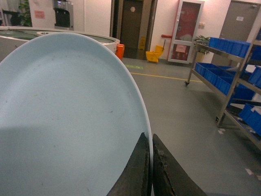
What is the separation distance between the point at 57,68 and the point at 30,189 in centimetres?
9.9

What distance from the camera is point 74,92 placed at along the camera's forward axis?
0.446 feet

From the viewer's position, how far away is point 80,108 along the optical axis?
0.130 m

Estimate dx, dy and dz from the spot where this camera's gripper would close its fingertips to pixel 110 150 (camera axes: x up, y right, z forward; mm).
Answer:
(-11, -24, 12)

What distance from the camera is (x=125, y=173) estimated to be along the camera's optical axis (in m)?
0.068

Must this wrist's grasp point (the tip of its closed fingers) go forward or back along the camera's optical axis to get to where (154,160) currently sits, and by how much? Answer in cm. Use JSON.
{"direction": "back", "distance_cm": 2.0}

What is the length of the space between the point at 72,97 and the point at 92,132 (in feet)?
0.120

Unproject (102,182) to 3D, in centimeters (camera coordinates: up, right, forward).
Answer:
(-5.4, -2.0, 10.8)

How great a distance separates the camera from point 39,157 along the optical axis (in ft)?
0.428

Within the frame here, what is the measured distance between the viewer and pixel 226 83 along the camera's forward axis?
2093mm

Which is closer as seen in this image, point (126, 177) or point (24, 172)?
point (126, 177)

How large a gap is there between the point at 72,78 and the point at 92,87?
2.2 cm

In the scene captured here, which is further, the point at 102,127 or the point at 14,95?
the point at 14,95

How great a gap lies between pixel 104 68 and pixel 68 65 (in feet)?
0.121

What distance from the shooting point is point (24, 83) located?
5.89 inches

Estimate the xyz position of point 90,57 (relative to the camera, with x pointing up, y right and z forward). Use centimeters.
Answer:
(3.5, -3.4, 13.2)

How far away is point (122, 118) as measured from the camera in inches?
4.53

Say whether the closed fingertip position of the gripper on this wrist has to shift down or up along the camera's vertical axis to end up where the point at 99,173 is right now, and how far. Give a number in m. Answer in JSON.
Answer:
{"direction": "down", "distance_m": 0.026}

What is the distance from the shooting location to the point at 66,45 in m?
0.136

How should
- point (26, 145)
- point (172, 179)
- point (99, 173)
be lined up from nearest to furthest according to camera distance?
point (172, 179), point (99, 173), point (26, 145)

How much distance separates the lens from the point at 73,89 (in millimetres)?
137

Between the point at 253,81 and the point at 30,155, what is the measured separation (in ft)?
6.607

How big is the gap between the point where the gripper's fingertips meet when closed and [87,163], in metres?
0.048

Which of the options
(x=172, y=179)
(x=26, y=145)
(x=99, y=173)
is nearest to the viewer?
(x=172, y=179)

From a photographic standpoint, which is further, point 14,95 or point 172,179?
point 14,95

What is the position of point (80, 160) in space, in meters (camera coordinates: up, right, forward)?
(-0.042, -0.037, 0.119)

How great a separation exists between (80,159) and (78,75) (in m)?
0.066
